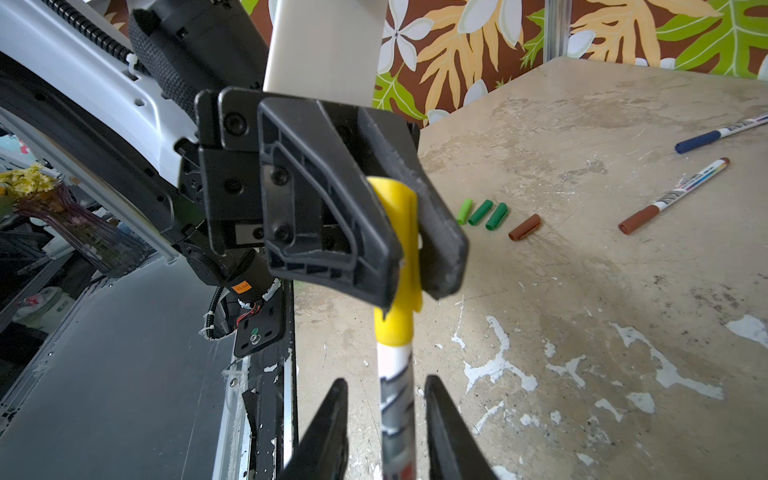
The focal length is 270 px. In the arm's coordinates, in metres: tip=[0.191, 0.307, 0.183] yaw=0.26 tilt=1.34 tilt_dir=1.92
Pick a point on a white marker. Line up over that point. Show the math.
White marker: at (397, 399)
Where the gripper would land: (380, 392)
Gap right in the picture ≈ 0.006 m
Gap up in the picture ≈ -0.004 m
Picture right, in the arm's axes = (cos(yaw), sin(yaw)) = (cos(0.26), sin(0.26)) = (0.966, 0.257)
Picture up, in the arm's axes = (-sin(yaw), cos(yaw)) = (-0.257, 0.966)
Move = gap right × picture right + gap up × picture up = 0.006 × (0.966, 0.257) + (-0.004) × (-0.257, 0.966) = (0.007, -0.002) m
Target = tip + move = (0.191, 0.307) + (0.007, -0.002) = (0.198, 0.305) m
Distance to move = √(0.007² + (-0.002)²) = 0.007 m
Lined up before moving (within 0.02 m)? 0.007 < 0.02, so yes
